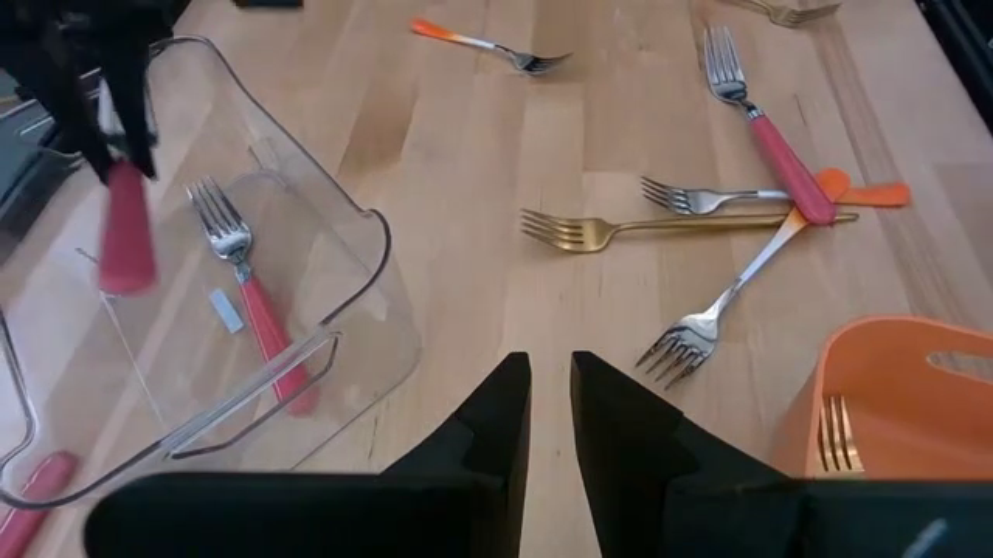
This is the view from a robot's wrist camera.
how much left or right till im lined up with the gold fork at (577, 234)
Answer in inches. Right 1.5 in.
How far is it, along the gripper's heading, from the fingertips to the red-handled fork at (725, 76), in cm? 33.2 cm.
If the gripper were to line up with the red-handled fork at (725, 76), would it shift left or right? Right.
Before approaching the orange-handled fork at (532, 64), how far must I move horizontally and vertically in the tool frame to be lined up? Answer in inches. Right 0.6 in, then up 3.4 in.
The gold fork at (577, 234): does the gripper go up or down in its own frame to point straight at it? Down.
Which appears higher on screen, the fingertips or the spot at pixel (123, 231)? The spot at pixel (123, 231).
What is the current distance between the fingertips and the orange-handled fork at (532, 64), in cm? 38.2 cm.
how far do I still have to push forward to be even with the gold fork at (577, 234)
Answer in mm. 225 mm.
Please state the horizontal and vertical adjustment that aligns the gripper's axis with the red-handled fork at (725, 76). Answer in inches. Right 6.5 in, then up 3.0 in.
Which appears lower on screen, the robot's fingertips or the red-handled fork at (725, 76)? The robot's fingertips.
